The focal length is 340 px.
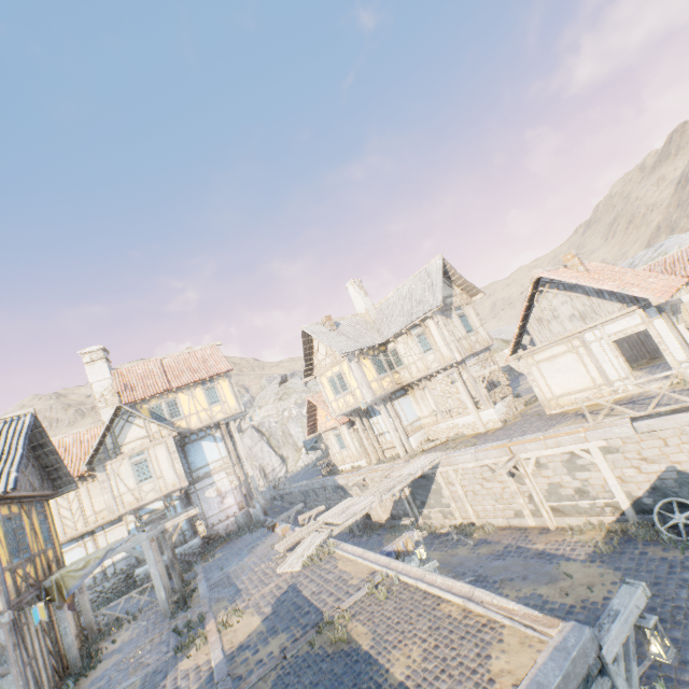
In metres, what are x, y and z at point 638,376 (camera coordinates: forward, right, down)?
(15.67, 13.39, 1.44)

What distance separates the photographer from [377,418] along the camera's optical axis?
2298 cm

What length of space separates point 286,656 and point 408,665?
9.90 ft

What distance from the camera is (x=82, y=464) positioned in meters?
20.2

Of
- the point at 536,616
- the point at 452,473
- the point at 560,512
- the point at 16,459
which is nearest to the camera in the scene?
the point at 536,616

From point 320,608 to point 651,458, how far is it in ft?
35.5

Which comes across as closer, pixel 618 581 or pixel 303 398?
pixel 618 581

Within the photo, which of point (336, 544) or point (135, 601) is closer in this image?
point (336, 544)

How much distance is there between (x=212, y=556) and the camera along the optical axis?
705 inches

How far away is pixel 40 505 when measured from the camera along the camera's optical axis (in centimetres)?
1342

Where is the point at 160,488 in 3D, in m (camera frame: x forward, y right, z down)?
(20.06, -10.69, 8.37)

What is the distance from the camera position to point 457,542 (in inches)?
611

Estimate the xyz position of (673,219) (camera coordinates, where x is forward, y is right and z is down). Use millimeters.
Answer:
(62000, 59191, -22572)

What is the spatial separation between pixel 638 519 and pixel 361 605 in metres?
9.78

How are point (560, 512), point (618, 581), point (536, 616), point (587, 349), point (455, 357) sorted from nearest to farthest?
point (536, 616) → point (618, 581) → point (560, 512) → point (587, 349) → point (455, 357)

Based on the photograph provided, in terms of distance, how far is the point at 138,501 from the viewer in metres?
19.5

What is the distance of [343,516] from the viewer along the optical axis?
14000mm

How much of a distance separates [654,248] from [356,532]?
119 ft

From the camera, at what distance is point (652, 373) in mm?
15188

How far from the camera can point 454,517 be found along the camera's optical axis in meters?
17.1

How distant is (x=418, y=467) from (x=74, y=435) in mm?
21493

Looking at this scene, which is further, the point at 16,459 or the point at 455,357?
the point at 455,357

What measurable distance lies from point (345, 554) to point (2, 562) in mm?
9611
